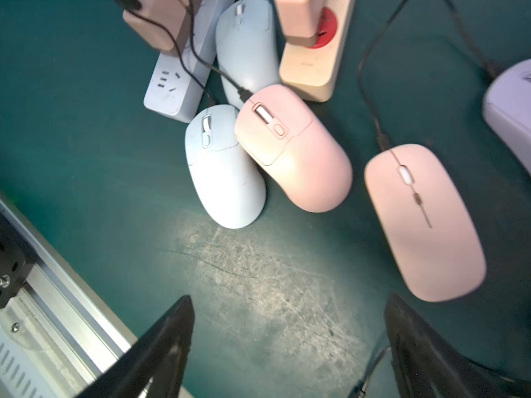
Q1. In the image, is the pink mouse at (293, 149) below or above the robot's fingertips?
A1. Above.

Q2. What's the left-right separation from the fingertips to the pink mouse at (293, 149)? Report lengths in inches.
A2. 0.3 inches to the right.

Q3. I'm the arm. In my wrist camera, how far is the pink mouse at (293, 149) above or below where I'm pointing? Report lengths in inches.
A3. 1.2 inches up.

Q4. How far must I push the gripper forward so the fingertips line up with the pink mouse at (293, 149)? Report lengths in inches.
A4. 4.3 inches.

